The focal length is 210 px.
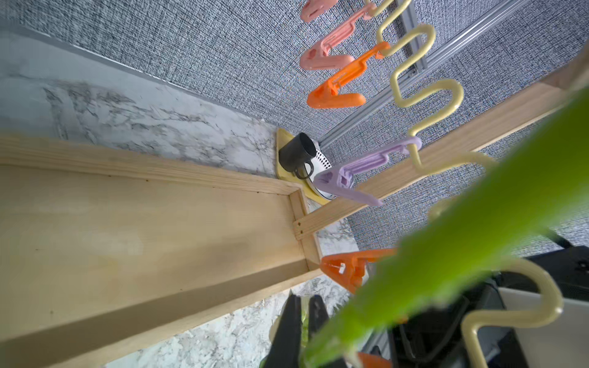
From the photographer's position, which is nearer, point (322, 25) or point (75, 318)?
point (75, 318)

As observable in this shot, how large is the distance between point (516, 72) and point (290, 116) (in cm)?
69.4

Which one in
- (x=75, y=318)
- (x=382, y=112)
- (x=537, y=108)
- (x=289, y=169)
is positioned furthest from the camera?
(x=382, y=112)

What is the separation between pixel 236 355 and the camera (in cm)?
33.7

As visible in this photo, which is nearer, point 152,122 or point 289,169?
point 152,122

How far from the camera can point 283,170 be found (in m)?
0.626

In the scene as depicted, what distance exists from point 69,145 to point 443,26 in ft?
2.951

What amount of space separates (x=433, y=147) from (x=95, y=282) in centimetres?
53.2

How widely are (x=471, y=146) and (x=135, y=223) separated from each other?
53.7 cm

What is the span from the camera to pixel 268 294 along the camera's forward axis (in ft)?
1.216

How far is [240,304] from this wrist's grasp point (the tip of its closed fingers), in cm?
27.8

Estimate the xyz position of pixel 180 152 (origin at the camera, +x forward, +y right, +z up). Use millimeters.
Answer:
(403, -237, 64)

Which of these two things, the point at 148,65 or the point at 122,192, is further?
the point at 148,65

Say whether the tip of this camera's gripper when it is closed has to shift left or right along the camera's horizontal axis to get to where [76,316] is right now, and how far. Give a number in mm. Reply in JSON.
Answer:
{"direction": "left", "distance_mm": 249}

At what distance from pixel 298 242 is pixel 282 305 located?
15.2 centimetres

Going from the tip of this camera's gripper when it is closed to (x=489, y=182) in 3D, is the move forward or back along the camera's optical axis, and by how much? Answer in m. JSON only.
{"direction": "back", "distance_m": 0.055}

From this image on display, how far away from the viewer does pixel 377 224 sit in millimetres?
832

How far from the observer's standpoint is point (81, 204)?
26.5 cm

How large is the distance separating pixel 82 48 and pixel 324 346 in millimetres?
536

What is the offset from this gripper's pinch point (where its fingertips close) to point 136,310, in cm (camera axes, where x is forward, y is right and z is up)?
(17.1, -21.4, -9.9)

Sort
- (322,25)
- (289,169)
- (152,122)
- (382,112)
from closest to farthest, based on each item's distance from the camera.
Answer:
(152,122), (322,25), (289,169), (382,112)

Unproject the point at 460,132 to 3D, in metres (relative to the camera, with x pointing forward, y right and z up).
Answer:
(0.348, 0.271, 0.087)

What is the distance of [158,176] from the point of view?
0.337 m

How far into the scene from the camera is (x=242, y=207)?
1.509ft

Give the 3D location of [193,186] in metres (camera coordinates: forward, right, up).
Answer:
(0.390, -0.204, 0.001)

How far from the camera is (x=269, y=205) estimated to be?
20.66 inches

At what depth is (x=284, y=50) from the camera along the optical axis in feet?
1.712
